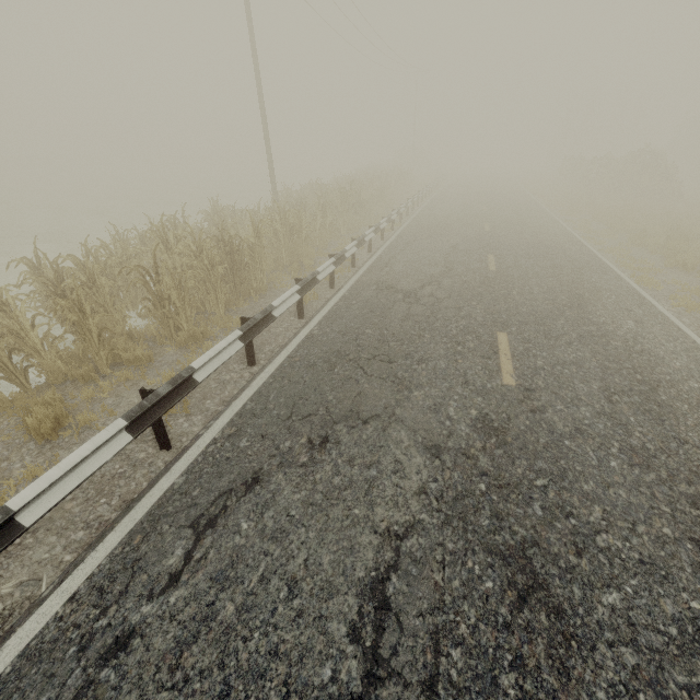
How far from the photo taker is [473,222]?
53.9 feet

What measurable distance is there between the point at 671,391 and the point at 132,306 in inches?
420

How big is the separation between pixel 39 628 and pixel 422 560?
9.69 ft

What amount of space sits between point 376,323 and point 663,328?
5754mm

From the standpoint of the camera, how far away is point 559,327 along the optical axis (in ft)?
22.4

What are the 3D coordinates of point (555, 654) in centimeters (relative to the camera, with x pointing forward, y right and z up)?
(239, 140, -208)

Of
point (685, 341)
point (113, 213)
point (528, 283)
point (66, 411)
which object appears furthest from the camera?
point (113, 213)

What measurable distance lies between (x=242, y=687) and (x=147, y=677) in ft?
2.14

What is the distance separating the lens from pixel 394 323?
700 centimetres

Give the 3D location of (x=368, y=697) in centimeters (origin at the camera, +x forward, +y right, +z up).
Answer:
(221, 11, -219)

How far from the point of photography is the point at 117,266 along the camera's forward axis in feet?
25.7

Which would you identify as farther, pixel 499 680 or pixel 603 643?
pixel 603 643

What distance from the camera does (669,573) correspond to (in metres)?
2.87

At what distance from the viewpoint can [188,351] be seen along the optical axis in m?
6.46

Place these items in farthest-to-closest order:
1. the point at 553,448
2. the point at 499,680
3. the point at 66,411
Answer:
the point at 66,411 > the point at 553,448 > the point at 499,680

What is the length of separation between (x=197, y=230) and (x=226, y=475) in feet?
38.6

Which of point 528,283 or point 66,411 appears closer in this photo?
point 66,411

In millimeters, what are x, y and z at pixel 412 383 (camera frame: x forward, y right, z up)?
(5168, 929, -493)

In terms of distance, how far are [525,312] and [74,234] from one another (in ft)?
67.8

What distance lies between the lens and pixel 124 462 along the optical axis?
13.7 ft

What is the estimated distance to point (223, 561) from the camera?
117 inches

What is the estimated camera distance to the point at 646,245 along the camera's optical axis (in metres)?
13.7
